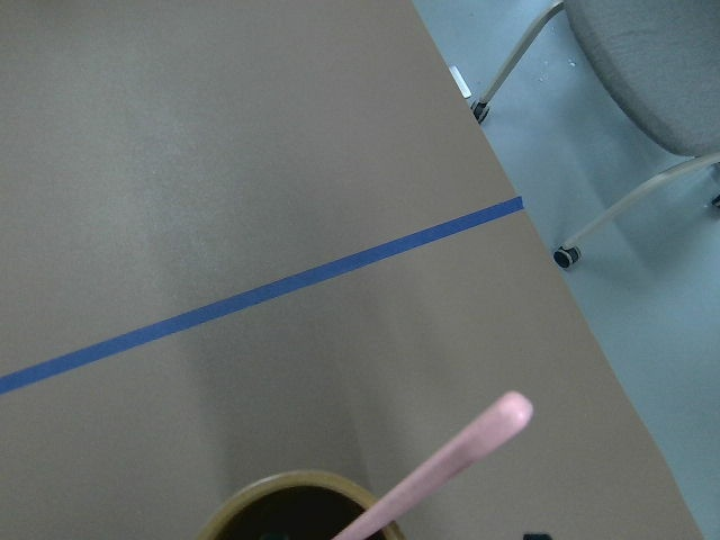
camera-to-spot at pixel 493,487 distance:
307mm
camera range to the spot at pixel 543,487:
309mm
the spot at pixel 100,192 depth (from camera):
352mm
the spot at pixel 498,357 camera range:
334mm
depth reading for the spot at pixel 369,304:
340mm
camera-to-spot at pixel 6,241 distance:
336mm
